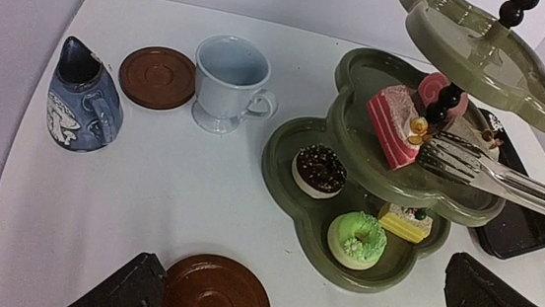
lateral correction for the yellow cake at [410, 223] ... right
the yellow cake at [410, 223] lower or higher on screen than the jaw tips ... higher
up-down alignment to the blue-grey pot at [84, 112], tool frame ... down 4.0 centimeters
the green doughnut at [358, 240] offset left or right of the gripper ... right 6.1 centimeters
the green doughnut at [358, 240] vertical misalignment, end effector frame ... down 20.7 centimeters
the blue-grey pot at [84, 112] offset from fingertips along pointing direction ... 19.0 centimeters
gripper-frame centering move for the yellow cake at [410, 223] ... right 13.0 centimeters, down 20.8 centimeters
